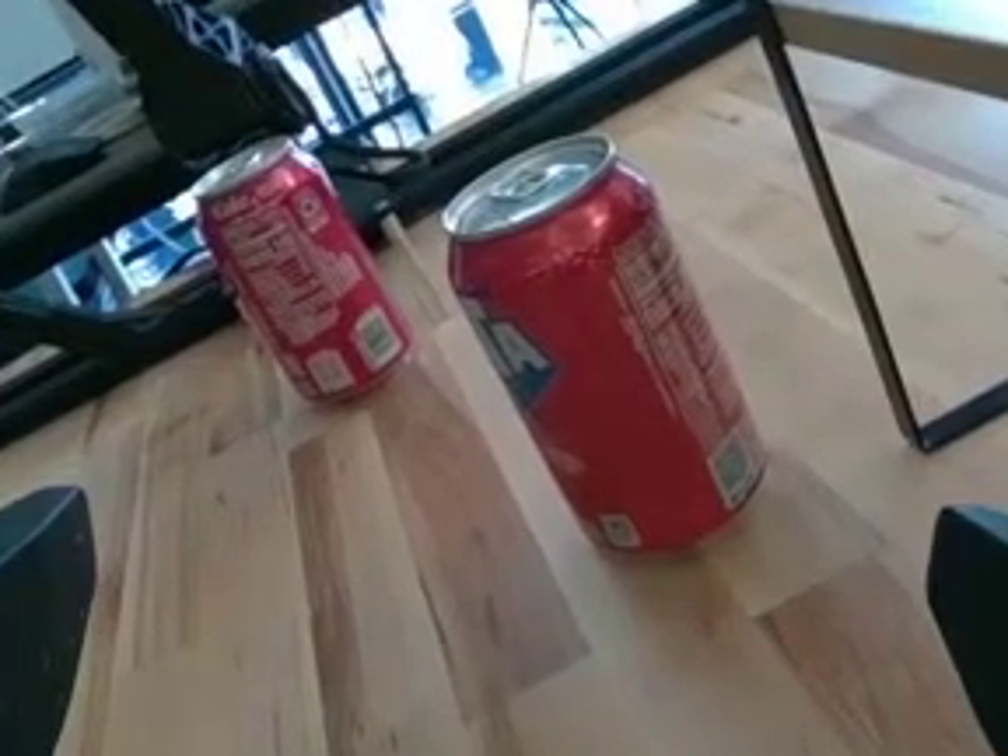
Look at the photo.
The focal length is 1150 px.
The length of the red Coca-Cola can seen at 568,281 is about 12.8 cm.
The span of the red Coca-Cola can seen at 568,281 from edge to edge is 6.0 cm.
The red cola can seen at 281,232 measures 6.5 cm across.
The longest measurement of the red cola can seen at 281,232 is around 12.6 cm.
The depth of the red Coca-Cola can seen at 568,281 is 31.3 cm.
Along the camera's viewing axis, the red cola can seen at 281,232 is 52.3 cm out.
